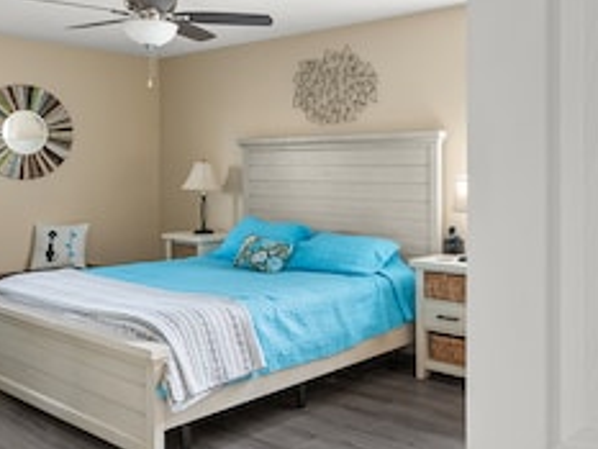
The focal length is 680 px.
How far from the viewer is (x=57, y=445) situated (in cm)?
344

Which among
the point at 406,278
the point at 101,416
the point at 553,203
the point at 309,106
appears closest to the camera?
the point at 553,203

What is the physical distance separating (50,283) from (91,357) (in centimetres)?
99

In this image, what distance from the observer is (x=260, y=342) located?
11.2ft

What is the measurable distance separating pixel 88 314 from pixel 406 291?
1927mm

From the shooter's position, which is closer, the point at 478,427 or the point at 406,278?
the point at 478,427

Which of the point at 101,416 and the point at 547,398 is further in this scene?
the point at 101,416

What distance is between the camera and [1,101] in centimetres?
585

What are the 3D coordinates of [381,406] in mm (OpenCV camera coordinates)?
(477, 986, 3734)

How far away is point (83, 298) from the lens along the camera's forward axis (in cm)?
370

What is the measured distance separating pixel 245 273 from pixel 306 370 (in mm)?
1066

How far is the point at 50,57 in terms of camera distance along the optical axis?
20.0ft

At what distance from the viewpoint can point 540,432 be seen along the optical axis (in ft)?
2.98

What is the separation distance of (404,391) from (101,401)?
1.65 meters

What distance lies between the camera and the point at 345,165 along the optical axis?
16.9 feet

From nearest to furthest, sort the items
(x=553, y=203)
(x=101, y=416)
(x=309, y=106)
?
1. (x=553, y=203)
2. (x=101, y=416)
3. (x=309, y=106)

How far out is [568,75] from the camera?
2.79 feet

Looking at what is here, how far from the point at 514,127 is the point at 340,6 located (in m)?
3.86

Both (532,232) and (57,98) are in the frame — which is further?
(57,98)

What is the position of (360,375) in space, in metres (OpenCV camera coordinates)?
(0.42, 0.94, 4.31)

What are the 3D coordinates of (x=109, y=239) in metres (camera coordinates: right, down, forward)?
(-1.71, 0.12, 6.68)

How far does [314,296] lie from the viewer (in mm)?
3784

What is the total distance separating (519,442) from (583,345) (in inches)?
6.7
